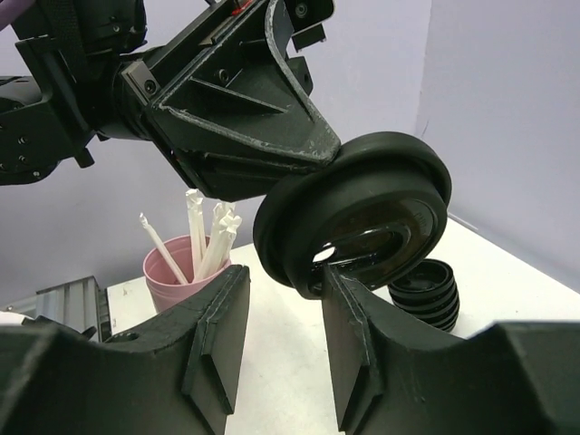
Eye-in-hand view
Which object, point (230, 206) or point (205, 386), has more distance to the camera?
Point (230, 206)
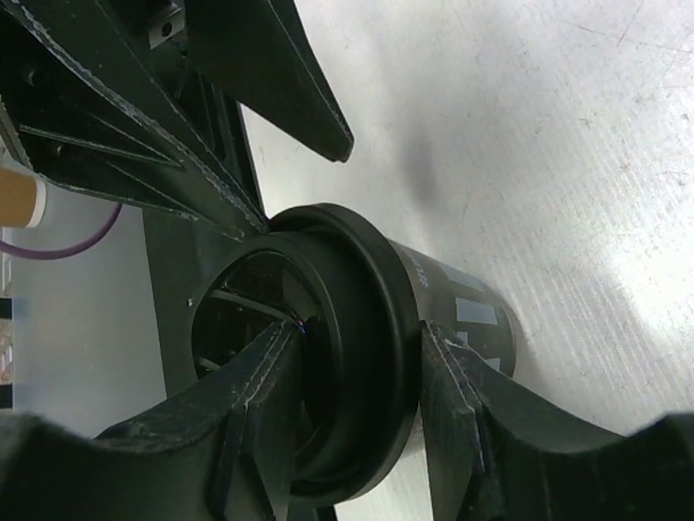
Which object, point (432, 444) or point (626, 416), has more distance to the camera?
Point (626, 416)
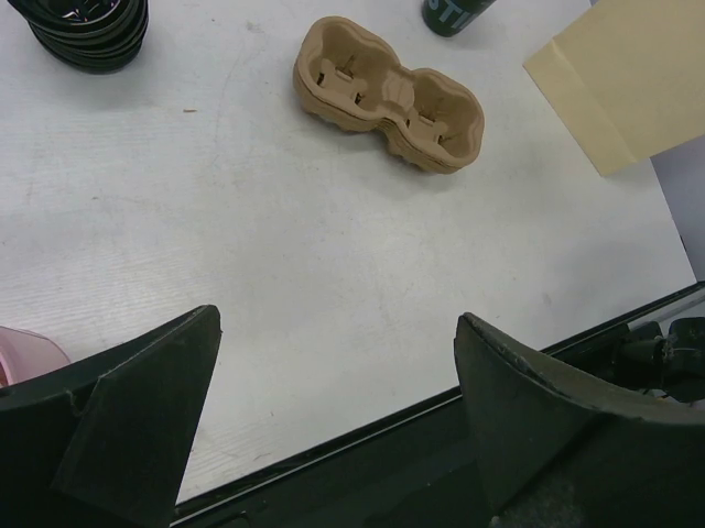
Which object, point (407, 167) or point (314, 454), has more distance to the camera?
Point (407, 167)
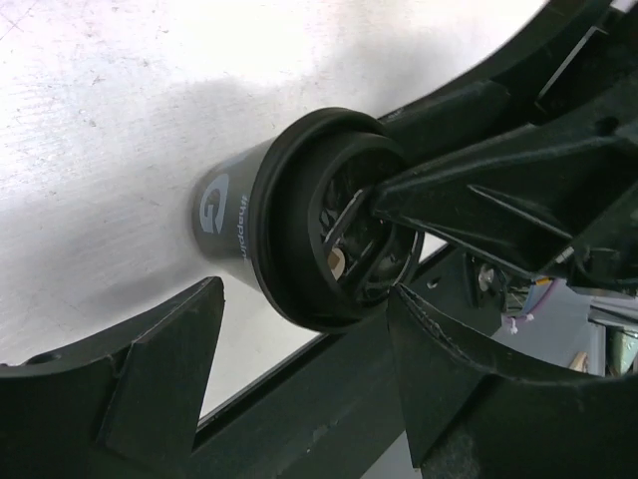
Which object, point (502, 170) or point (266, 403), has more distance to the camera?
Point (266, 403)
